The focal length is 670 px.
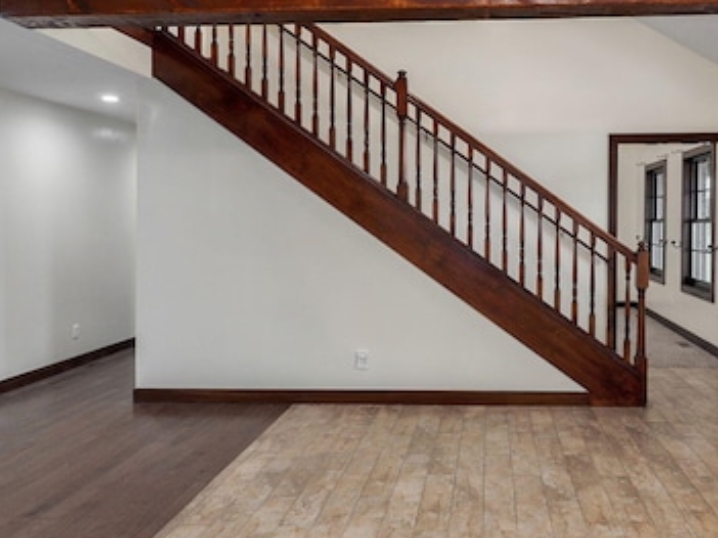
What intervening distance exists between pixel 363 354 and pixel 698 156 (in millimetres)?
4793

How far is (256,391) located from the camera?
5.13m

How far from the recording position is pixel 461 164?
541 cm

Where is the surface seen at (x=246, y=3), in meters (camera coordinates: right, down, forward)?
(-0.51, -1.25, 3.14)

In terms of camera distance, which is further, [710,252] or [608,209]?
[710,252]

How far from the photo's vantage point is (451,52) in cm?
573

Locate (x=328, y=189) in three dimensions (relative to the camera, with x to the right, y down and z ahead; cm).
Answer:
(-20, -57, 477)

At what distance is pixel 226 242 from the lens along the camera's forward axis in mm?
5096

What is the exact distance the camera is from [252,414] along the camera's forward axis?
15.9 ft

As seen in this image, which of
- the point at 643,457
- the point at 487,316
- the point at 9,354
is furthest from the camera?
the point at 9,354

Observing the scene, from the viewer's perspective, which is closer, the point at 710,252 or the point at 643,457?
the point at 643,457

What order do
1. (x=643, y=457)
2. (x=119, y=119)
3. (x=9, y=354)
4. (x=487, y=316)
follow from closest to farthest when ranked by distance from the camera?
(x=643, y=457) → (x=487, y=316) → (x=9, y=354) → (x=119, y=119)

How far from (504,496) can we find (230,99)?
10.7 ft

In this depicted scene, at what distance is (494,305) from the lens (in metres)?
4.68

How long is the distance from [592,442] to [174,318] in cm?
308

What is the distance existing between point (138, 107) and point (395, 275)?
7.34ft

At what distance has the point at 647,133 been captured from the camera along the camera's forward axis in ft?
17.9

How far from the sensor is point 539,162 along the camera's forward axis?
220 inches

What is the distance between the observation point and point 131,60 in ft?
15.2

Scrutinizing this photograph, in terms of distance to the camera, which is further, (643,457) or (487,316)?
(487,316)

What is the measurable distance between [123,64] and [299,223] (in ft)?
5.10

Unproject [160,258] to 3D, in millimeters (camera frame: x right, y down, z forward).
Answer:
(-1422, -93, 5186)

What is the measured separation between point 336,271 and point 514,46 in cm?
256
